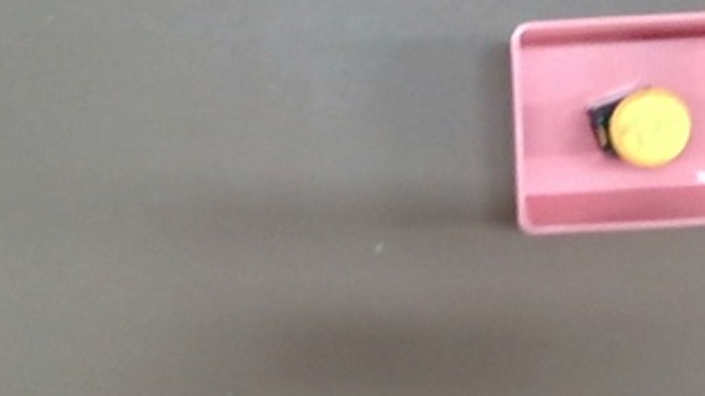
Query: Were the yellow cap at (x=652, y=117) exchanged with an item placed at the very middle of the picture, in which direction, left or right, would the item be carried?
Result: right
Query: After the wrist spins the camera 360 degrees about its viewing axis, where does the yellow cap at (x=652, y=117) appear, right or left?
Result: right
